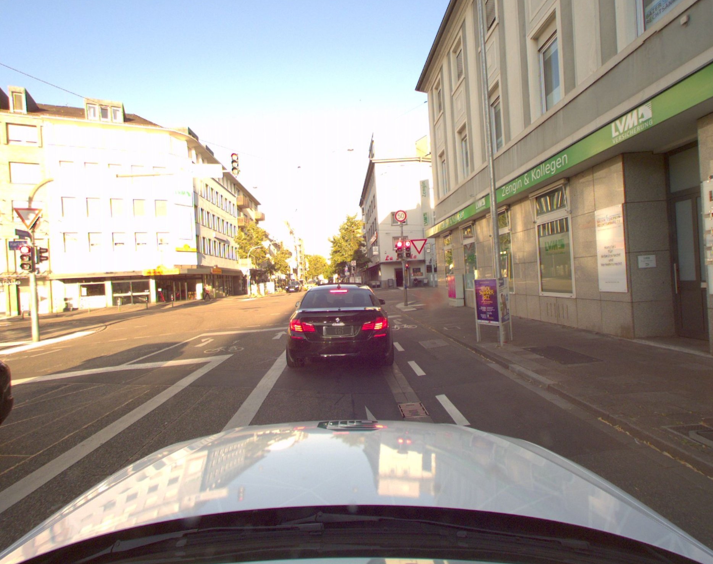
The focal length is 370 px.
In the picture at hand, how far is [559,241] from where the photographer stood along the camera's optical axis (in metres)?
8.75

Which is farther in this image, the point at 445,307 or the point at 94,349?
the point at 445,307

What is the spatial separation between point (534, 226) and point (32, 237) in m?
37.5

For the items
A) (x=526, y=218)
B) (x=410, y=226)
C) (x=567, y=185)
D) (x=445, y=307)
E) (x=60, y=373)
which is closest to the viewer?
(x=60, y=373)

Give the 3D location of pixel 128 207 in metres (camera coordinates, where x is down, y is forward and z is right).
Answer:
(-6.69, 32.91, -20.82)

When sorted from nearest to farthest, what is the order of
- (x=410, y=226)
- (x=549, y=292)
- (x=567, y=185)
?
(x=567, y=185) < (x=549, y=292) < (x=410, y=226)

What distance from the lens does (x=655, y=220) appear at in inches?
264

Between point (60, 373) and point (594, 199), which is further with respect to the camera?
point (594, 199)

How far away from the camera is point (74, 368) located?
7.10 m

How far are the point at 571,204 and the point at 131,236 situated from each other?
35450mm

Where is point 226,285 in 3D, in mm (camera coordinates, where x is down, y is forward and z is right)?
(477, 48893, -17572)

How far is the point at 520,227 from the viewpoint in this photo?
10.4 meters

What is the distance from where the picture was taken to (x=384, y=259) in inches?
1854

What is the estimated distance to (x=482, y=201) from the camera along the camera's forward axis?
11733 mm

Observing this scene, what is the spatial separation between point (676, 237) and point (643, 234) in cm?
47

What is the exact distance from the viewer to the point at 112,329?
47.4 ft

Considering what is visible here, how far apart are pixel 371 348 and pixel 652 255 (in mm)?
5238

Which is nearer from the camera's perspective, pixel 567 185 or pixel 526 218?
pixel 567 185

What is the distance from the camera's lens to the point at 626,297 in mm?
6814

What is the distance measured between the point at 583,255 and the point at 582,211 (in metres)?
0.90

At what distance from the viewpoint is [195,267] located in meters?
36.4

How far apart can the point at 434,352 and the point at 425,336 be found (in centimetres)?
188

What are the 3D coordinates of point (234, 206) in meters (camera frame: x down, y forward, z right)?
(-10.62, 52.27, -17.59)
